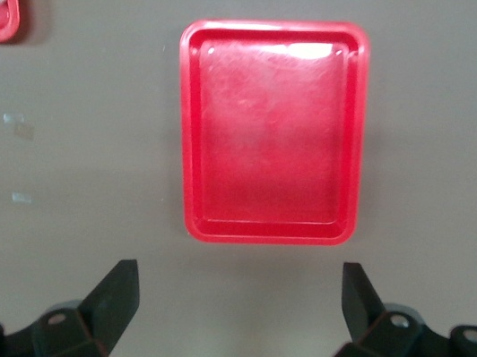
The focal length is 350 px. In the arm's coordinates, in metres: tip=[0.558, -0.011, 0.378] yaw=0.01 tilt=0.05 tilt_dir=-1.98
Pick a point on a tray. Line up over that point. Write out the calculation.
Tray: at (274, 133)
Spot straight below the gripper: (262, 142)
Error right in the image ≈ 0.019 m
Error up in the image ≈ 0.014 m
Image right, in the arm's axes = (cos(yaw), sin(yaw)) = (cos(0.01), sin(0.01)) = (1.000, 0.010)
Image up, in the arm's axes = (-sin(yaw), cos(yaw)) = (-0.010, 1.000)
Move = error right × image right + error up × image up = 0.019 × (1.000, 0.010) + 0.014 × (-0.010, 1.000) = (0.019, 0.014) m
Target = tip + move = (0.558, -0.011) + (0.019, 0.014) = (0.577, 0.003) m
Distance to move = √(0.019² + 0.014²) = 0.024 m
Lined up already (within 0.02 m)? 0.024 ≥ 0.02, so no
